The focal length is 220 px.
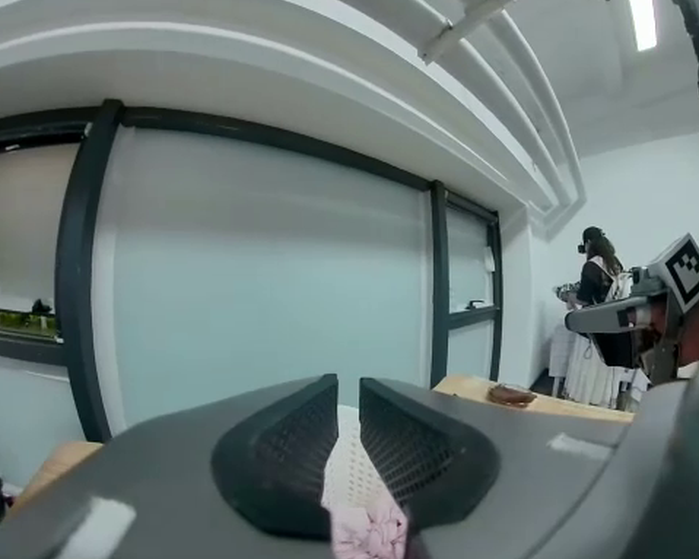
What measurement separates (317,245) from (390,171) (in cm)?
63.3

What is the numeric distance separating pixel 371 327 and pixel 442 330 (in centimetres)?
48.0

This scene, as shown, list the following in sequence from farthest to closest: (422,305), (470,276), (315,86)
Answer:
(470,276)
(422,305)
(315,86)

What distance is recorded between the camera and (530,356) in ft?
5.132

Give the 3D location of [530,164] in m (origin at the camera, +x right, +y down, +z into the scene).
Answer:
(1.532, -0.956, 1.411)

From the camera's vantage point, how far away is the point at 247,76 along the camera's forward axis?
0.516 meters

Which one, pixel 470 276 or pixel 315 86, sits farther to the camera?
pixel 470 276

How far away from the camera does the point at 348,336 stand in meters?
1.077

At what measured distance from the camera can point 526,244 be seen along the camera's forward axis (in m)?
1.580

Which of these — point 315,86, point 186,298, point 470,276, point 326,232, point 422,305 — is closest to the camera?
point 315,86

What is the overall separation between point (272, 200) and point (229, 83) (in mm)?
486

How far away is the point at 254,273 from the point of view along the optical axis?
0.854m

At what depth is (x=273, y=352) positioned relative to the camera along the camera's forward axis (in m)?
0.888

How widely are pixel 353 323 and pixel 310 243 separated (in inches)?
17.73

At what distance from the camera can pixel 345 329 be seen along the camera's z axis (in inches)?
42.11

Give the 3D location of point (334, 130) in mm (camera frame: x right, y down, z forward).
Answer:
(-64, -663, 860)

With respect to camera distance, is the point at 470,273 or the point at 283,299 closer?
the point at 283,299

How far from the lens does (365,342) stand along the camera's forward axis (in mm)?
1130

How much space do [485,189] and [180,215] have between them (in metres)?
1.809

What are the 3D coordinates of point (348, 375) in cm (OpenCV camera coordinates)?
(-0.7, 49.1, 107.4)

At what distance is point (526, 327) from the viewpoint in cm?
160.0

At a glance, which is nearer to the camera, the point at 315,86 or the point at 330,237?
the point at 315,86

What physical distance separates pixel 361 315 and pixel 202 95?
46.51 inches
